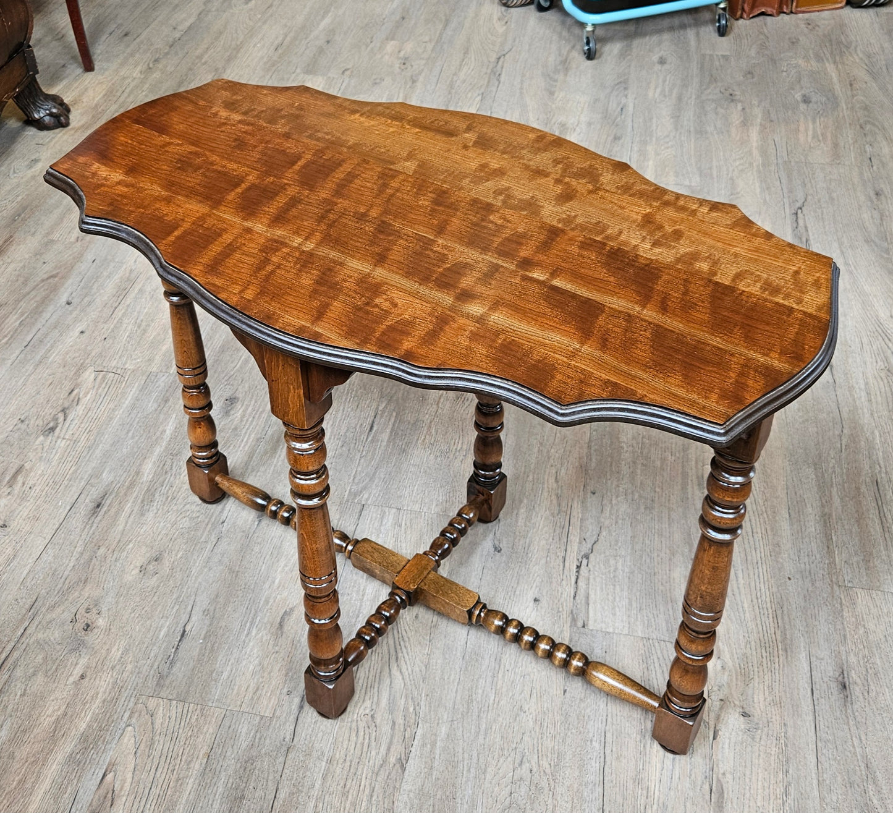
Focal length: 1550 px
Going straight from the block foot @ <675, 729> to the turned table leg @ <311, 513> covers 0.48m.
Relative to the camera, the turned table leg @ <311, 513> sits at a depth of 1.61m.
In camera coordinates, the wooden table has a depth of 1.47m.
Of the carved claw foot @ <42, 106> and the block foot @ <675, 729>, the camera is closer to the block foot.
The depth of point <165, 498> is 2.06m.
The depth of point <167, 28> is 3.35m.
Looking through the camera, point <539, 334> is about 1.45m away.
